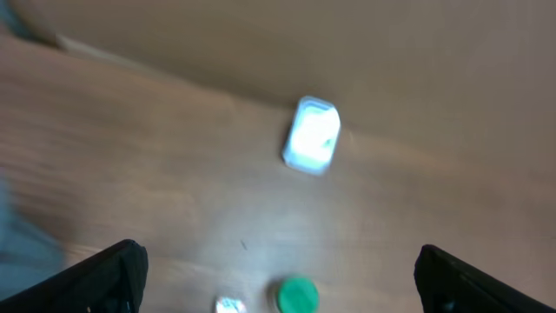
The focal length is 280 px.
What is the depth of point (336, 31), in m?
0.482
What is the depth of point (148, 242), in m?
0.497
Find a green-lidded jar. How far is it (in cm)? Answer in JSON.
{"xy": [296, 292], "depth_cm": 44.5}
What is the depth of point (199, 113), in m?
0.627
